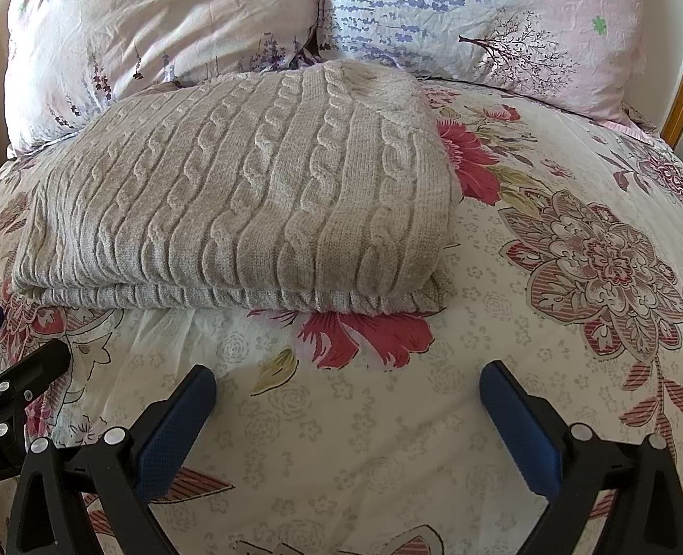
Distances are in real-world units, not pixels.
How far is point (415,496) to point (523,119)?

31.4 cm

How far into the scene is point (329,442), counting from the camera?

9.0 cm

Is the separation between point (426,18) and the camera under 10 cm?

No

Where along the depth axis is point (467,531), counting from the camera?

6.8 cm

need distance point (118,127) to point (467,531)

25.4 cm

What's the depth to point (523,119)?

24.3 cm

What is the distance between point (390,252) and point (329,442), measured point to point?

6.3 cm

depth of point (390,252)

9.7 cm

